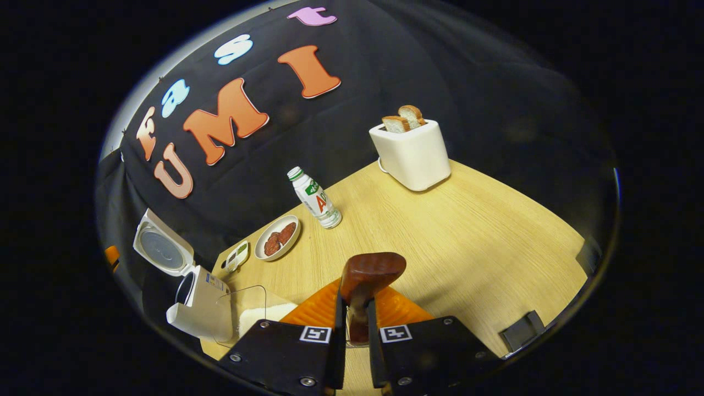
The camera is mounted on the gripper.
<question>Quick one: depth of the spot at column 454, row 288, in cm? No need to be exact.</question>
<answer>20 centimeters</answer>
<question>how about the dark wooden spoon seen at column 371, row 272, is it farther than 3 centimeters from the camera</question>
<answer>Yes</answer>
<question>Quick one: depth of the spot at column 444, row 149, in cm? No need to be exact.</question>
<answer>34 centimeters</answer>
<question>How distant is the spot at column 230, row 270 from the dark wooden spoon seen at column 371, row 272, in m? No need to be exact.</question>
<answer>0.74 meters</answer>
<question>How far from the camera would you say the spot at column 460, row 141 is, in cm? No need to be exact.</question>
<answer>67 centimeters</answer>
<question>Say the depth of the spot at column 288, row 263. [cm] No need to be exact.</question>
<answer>44 centimeters</answer>
